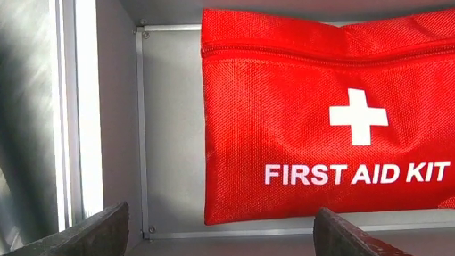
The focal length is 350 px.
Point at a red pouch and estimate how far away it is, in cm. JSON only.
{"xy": [353, 118], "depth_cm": 21.3}
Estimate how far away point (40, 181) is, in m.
0.244
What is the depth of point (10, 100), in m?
0.244
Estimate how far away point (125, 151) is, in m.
0.195
